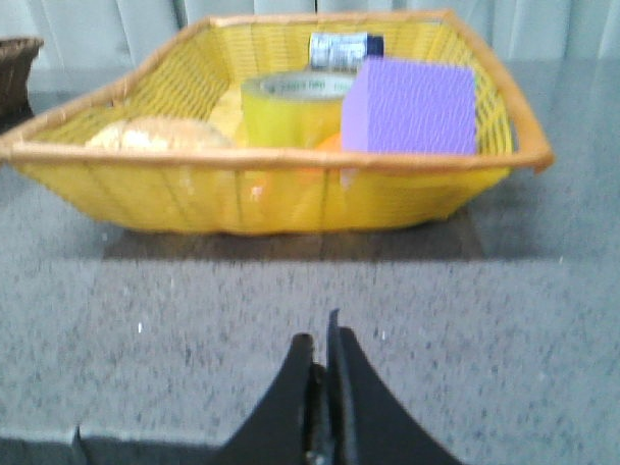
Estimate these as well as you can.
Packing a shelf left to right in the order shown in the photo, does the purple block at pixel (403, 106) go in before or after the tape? after
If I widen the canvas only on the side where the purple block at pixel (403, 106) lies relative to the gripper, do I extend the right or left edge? right
